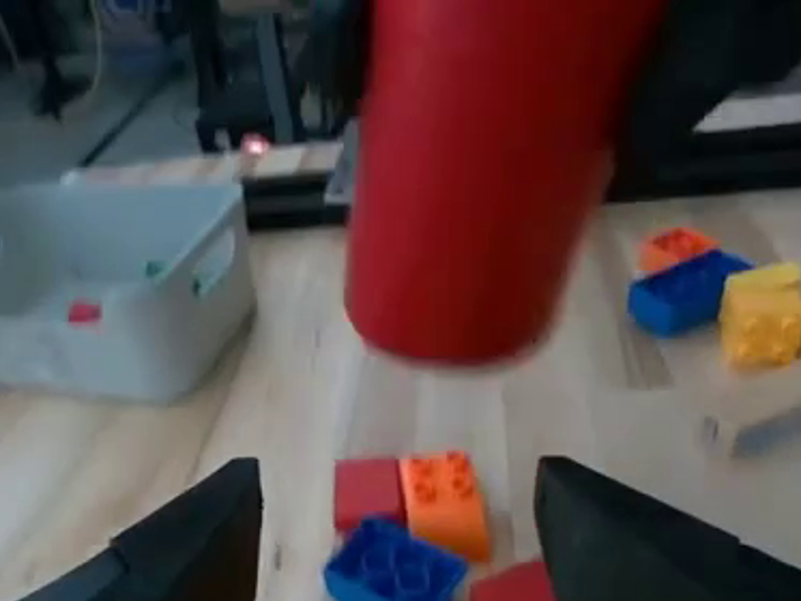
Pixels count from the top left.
My fingers reach the orange brick at pixel column 443, row 501 once I move four centimetres to the right, ten centimetres down and sixteen centimetres forward.
The blue block at pixel column 391, row 576 lies roughly seventeen centimetres from the fingertips.
To face the red cylinder head-on, the arm should shift in its camera frame up.
